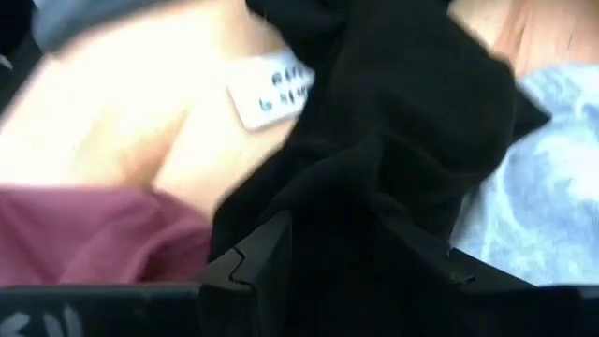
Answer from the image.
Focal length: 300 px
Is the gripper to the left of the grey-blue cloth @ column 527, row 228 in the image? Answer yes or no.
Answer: Yes.
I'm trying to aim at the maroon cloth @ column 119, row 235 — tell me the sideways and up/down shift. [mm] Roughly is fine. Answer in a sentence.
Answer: Depth aside, aligning with the maroon cloth @ column 119, row 235 needs a move of 78 millimetres to the left and 7 millimetres down.
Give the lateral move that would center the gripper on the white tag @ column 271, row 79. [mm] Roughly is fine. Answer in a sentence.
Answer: Measured sideways from the fingers, the position of the white tag @ column 271, row 79 is 25 millimetres to the left.
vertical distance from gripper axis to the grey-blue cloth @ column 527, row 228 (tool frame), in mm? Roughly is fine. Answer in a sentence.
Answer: On the wrist cam picture, the grey-blue cloth @ column 527, row 228 is away from where the fingers aim, vertically, by 9 millimetres down.
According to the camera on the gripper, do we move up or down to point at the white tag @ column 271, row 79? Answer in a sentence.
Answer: To aim directly at the white tag @ column 271, row 79, the end effector must shift, in its own camera frame, up.
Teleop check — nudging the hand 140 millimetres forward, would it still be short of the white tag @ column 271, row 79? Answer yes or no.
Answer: No.
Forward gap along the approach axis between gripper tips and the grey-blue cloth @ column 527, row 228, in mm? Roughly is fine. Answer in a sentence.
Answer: Along where the gripper points, the separation between its tips and the grey-blue cloth @ column 527, row 228 is 10 millimetres.
